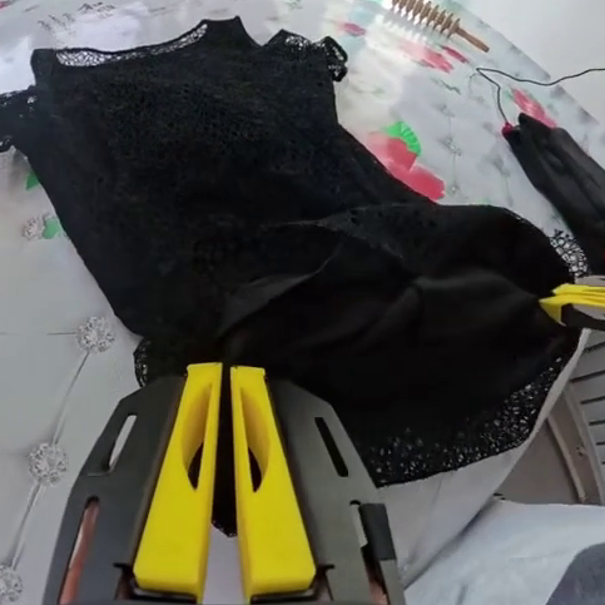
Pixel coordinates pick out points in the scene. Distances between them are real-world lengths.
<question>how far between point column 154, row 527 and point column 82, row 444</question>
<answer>Close to 0.221m.</answer>
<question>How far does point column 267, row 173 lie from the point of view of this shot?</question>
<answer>Approximately 0.344m.</answer>
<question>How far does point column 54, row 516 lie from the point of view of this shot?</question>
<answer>0.187m from the camera.</answer>
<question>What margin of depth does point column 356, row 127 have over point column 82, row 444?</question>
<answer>It's 0.252m deeper.</answer>
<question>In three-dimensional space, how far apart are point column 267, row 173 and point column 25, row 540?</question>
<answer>I get 0.395m.</answer>
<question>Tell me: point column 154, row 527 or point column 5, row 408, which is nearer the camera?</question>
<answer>Point column 154, row 527, I think.</answer>
